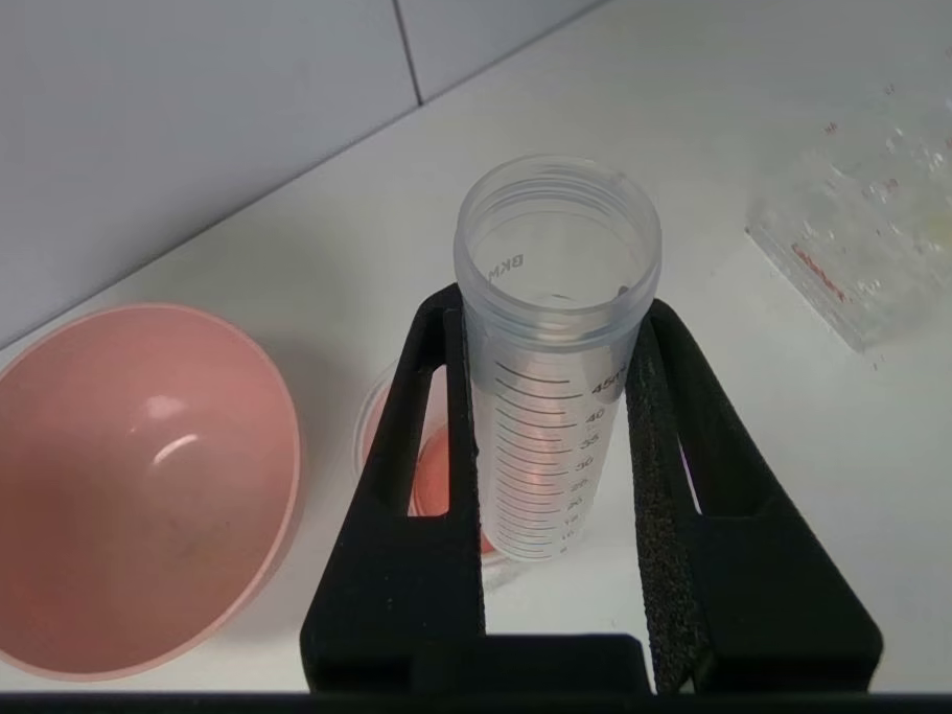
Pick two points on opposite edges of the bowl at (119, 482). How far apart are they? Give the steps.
True size ≈ 14.4 cm
Edges: (5, 370), (230, 616)
Apparent size = √((230 − 5)² + (616 − 370)²) = 333 px
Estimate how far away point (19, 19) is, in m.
0.242
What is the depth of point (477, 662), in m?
0.062
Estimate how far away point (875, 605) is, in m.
0.304
